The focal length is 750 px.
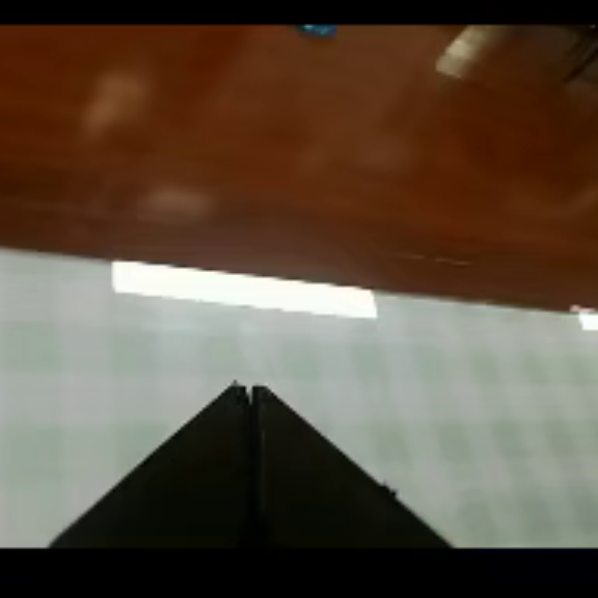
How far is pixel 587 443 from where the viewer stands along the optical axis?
790 mm

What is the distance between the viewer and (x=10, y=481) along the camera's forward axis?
46.5 centimetres

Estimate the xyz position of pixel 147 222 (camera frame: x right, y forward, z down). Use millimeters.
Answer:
(-131, 643, -66)

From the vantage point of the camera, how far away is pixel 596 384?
853mm

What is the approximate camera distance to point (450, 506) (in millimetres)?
649

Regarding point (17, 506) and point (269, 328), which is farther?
point (269, 328)

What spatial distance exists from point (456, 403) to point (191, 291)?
0.28m

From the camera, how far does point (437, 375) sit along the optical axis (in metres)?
0.72

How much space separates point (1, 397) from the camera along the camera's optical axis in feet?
1.60

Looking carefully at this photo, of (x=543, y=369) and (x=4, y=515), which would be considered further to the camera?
(x=543, y=369)

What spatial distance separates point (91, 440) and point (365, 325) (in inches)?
11.67

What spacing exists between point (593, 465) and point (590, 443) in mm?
25

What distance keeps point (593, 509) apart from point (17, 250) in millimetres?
585

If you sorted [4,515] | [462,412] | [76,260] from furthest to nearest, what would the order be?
[462,412], [76,260], [4,515]

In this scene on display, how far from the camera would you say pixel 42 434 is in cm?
49.0

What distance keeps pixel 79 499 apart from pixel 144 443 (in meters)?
0.06

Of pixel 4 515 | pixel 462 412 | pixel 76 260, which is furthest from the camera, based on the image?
pixel 462 412

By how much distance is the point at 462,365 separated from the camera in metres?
0.75

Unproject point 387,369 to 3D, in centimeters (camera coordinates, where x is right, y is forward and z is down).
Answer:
(8.1, 69.3, 6.5)

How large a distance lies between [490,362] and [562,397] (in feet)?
0.32

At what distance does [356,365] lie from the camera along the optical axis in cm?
67.5

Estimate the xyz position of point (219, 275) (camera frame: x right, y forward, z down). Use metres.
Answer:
(-0.069, 0.650, -0.020)
